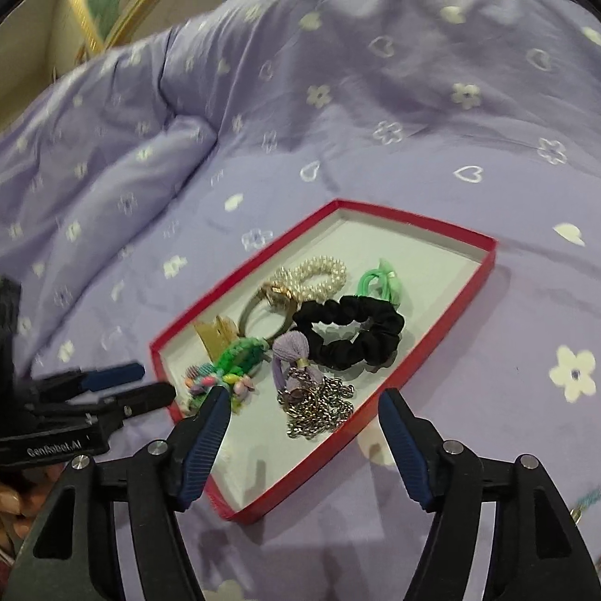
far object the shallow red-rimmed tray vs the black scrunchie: The shallow red-rimmed tray
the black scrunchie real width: 7.2 cm
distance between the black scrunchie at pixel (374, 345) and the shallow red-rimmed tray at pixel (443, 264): 11.7 cm
